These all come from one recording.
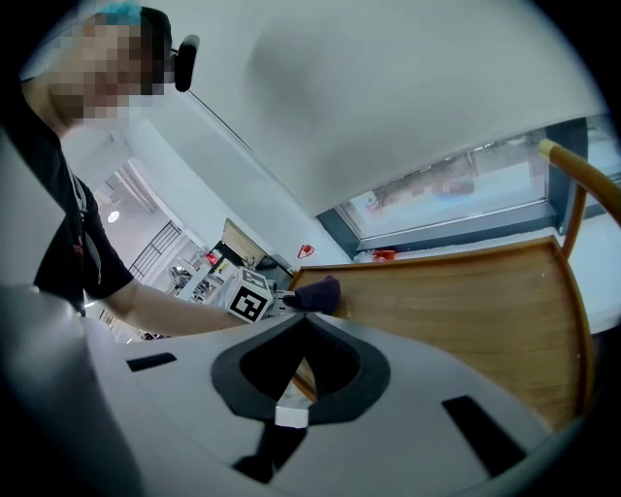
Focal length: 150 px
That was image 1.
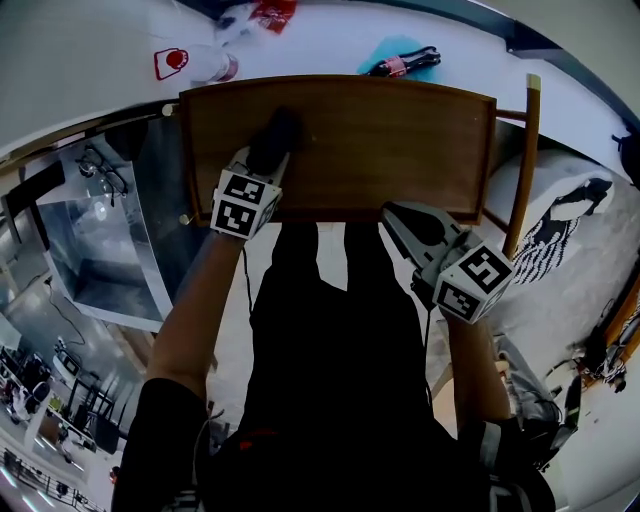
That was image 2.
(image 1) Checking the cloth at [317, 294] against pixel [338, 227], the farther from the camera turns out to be pixel [338, 227].
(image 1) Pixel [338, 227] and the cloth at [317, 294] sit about 48.4 cm from each other.
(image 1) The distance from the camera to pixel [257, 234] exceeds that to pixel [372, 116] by 27.8 cm.
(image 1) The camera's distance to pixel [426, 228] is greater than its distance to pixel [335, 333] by 44.9 cm.
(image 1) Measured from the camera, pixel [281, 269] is 55.0 cm away.
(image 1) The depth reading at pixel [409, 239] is 56.0 cm.
